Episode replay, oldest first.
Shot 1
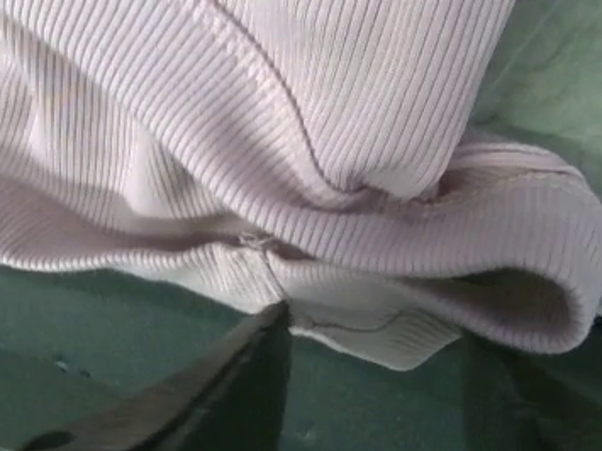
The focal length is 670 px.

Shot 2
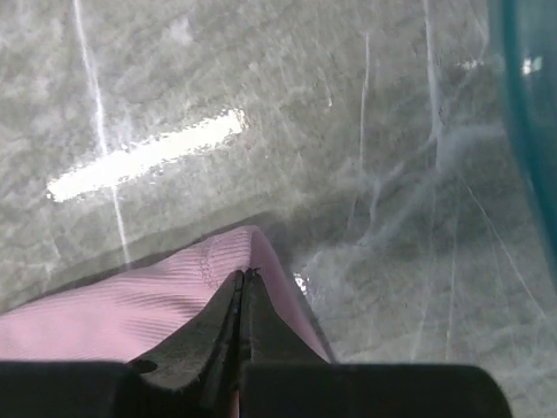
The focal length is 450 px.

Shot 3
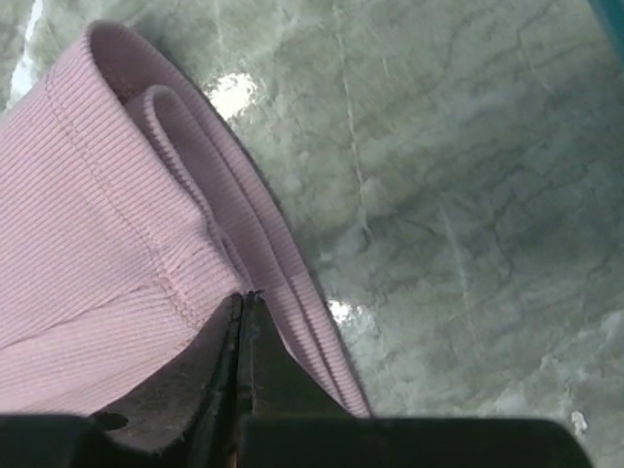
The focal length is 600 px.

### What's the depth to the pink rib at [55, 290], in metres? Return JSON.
{"answer_m": 0.170}

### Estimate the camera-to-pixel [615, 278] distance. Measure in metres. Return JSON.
{"answer_m": 0.162}

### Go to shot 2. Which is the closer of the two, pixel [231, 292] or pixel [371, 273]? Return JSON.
{"answer": "pixel [231, 292]"}

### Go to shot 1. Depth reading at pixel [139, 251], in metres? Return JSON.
{"answer_m": 0.164}

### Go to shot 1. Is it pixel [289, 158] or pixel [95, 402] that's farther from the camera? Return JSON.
{"answer": "pixel [95, 402]"}

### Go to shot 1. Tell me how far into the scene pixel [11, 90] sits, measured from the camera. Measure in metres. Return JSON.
{"answer_m": 0.162}

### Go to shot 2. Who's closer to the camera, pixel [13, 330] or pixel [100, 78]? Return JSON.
{"answer": "pixel [100, 78]"}

